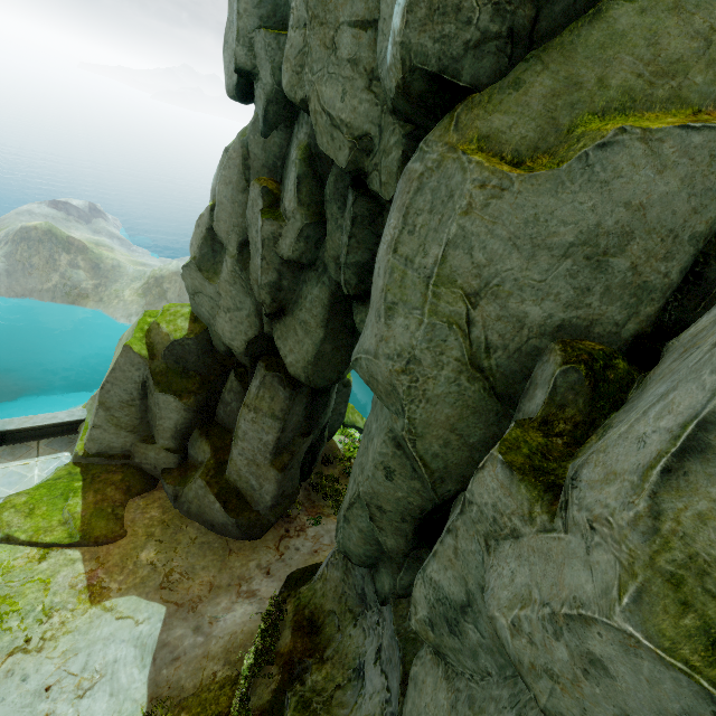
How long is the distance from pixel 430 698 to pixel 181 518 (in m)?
12.7

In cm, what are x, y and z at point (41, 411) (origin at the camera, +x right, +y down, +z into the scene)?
(-2581, 434, 2923)

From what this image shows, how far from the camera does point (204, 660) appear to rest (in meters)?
9.72

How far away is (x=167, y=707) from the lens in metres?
9.23

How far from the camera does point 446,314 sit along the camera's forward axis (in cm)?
352

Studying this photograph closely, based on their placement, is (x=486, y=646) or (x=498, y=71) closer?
(x=486, y=646)

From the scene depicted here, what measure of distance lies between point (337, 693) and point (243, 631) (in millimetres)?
4359

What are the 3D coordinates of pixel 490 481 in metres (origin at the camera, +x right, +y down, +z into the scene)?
(1.01, 0.95, 2.74)

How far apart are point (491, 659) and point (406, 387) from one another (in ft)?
7.88

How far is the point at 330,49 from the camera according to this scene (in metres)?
5.50

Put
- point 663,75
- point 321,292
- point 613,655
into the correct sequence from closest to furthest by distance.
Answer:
point 613,655
point 663,75
point 321,292

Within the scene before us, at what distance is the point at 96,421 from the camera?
14.0 m

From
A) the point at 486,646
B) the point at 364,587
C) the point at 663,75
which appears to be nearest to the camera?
the point at 486,646

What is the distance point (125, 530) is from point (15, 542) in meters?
3.06

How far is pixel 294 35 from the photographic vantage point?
263 inches

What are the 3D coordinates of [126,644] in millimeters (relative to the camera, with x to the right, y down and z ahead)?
(-6670, 8285, 10336)

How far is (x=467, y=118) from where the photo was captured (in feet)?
11.3

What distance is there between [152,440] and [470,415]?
14.9 metres

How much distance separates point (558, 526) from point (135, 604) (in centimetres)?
1383

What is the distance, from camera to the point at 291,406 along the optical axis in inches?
488

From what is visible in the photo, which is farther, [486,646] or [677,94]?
[677,94]

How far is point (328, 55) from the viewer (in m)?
5.55
